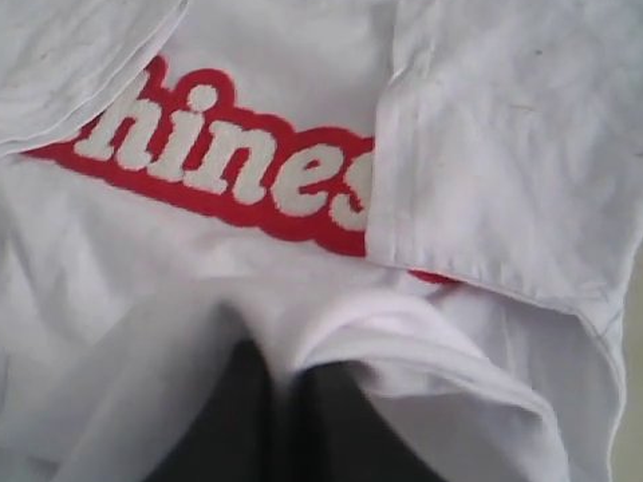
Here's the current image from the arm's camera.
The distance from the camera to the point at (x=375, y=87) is 360 millimetres.
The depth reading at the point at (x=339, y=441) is 84 millimetres.
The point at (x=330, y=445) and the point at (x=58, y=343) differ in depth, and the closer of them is the point at (x=330, y=445).
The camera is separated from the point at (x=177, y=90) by 392 millimetres.
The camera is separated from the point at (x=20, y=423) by 319 millimetres.
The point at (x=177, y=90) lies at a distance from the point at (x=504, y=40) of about 189 millimetres.
